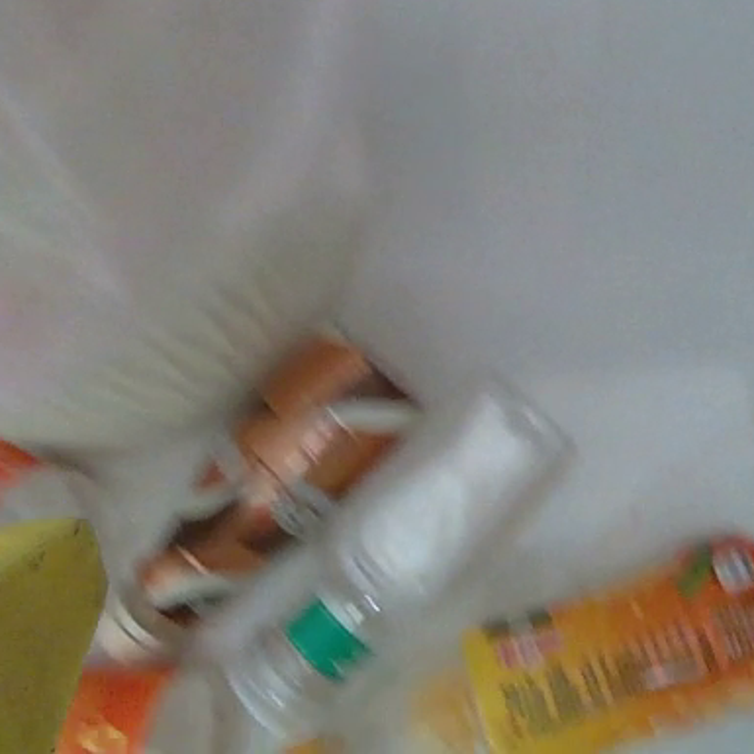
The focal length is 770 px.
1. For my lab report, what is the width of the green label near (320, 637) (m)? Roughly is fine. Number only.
0.02
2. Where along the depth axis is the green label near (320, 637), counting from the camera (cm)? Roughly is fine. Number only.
30
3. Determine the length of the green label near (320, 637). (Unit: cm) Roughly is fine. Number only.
3
